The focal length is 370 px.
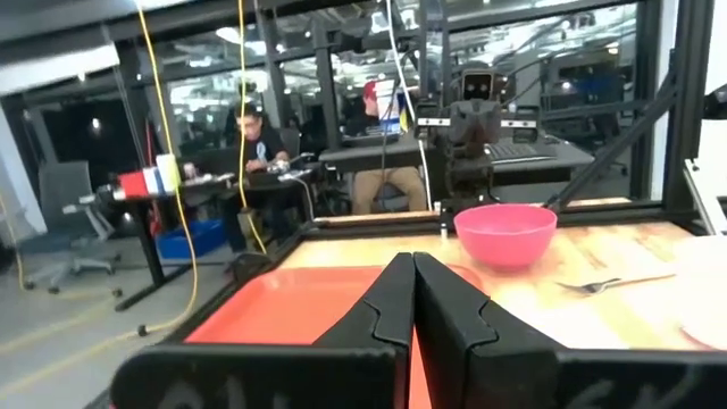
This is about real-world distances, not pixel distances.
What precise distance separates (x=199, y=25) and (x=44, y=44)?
1.631 metres

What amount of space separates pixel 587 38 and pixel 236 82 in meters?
3.294

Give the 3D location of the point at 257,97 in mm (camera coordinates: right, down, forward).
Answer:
(-1096, -1112, 3666)

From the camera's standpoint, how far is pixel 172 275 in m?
3.089

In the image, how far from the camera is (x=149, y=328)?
89.75 inches

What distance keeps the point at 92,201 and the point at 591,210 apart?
2.882m

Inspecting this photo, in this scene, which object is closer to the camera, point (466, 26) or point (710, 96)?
point (710, 96)

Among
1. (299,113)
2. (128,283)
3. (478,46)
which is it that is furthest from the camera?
(299,113)

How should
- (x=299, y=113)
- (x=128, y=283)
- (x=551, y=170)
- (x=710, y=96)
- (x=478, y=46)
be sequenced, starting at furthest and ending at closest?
(x=299, y=113) > (x=478, y=46) > (x=128, y=283) > (x=551, y=170) > (x=710, y=96)

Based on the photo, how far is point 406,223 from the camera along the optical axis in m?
0.816

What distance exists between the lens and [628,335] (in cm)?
38.4

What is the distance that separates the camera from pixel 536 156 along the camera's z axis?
104.8cm

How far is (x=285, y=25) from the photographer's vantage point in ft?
11.306

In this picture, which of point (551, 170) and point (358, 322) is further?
point (551, 170)

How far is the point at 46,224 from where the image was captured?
3.419 meters

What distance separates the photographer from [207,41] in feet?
11.971

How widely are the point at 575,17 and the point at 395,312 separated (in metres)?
3.912

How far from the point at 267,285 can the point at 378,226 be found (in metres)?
0.305

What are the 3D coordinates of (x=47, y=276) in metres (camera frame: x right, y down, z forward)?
(-2.965, 0.633, 3.371)

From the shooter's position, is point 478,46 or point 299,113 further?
point 299,113

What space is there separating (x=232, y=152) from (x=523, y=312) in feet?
7.773

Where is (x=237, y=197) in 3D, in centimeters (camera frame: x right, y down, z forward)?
(-85.0, -7.4, 242.0)

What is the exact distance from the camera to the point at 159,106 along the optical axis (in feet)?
12.499
